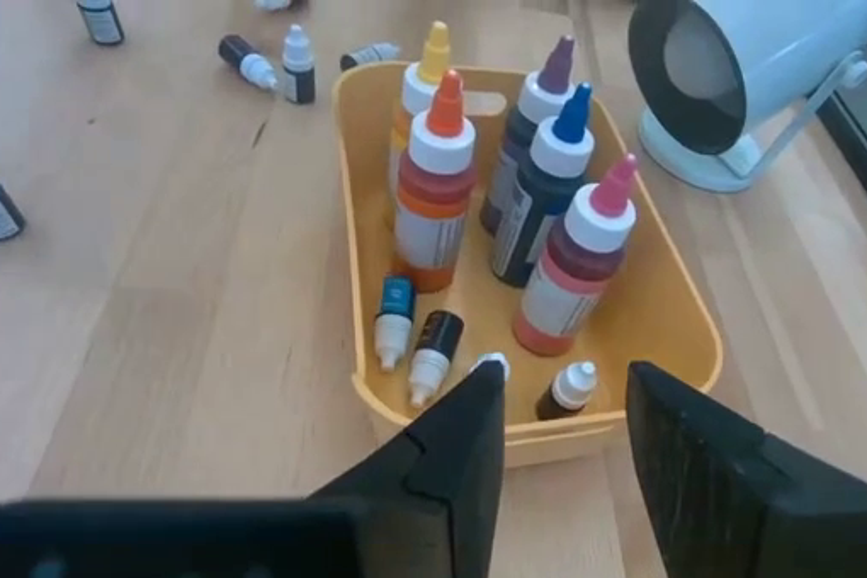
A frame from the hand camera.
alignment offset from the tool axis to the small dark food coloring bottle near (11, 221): Left by 9.9 inches and up by 0.1 inches
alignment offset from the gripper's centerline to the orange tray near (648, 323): Right by 2.1 inches and down by 1.8 inches
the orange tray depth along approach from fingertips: 6.0 inches
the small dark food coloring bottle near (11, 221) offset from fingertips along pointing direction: 6.3 inches
